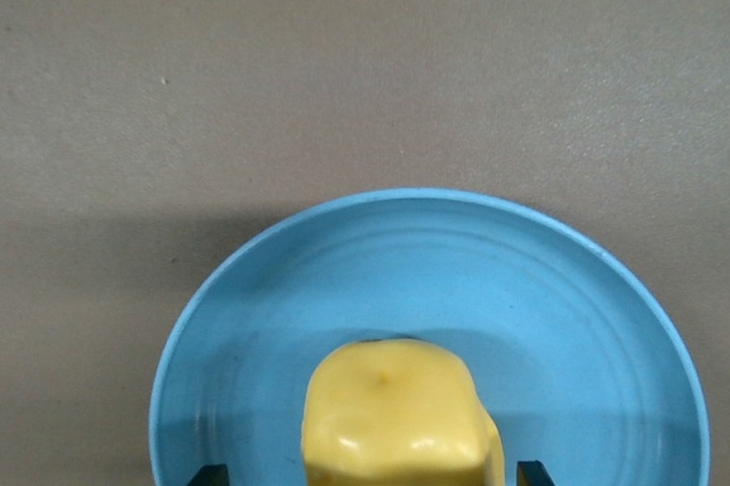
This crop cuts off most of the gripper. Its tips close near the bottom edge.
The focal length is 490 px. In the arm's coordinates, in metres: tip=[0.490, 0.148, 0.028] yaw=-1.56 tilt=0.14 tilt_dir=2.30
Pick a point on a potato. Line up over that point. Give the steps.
Potato: at (401, 472)
Spot straight below the gripper: (375, 484)
Offset right in the picture ~ 0.011 m
Offset up in the picture ~ 0.017 m
Picture right, in the arm's axes = (cos(yaw), sin(yaw)) = (cos(-1.56), sin(-1.56)) = (0.011, -1.000)
Picture up, in the arm's axes = (-sin(yaw), cos(yaw)) = (1.000, 0.011)
Move = offset right * picture right + offset up * picture up = 0.011 * (0.011, -1.000) + 0.017 * (1.000, 0.011) = (0.017, -0.011) m
Goal = tip + move = (0.490, 0.148) + (0.017, -0.011) = (0.507, 0.137) m
Distance to move = sqrt(0.017**2 + (-0.011)**2) = 0.02025 m
Lined up to begin with (within 0.02 m)? 0.02025 >= 0.02, so no
